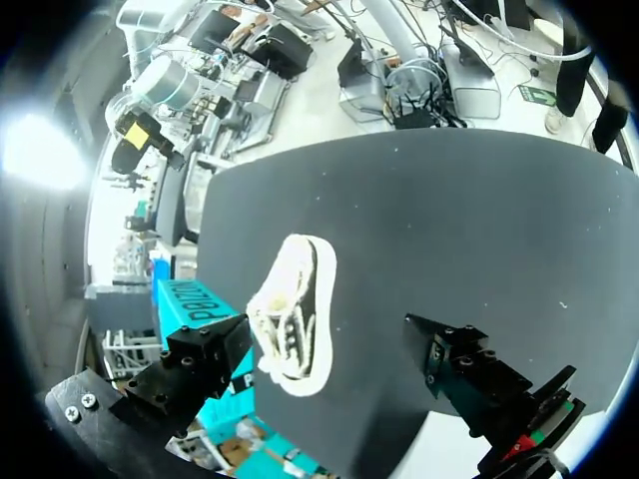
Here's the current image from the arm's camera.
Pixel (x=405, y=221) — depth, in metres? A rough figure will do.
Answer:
0.25 metres
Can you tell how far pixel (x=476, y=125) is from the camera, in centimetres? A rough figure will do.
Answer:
67 centimetres
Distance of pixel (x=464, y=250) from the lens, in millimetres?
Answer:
203 millimetres
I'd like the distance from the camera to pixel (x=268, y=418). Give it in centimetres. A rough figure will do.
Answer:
39 centimetres
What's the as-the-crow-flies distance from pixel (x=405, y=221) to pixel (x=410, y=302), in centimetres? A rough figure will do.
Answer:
10 centimetres
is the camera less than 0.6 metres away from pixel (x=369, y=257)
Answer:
yes
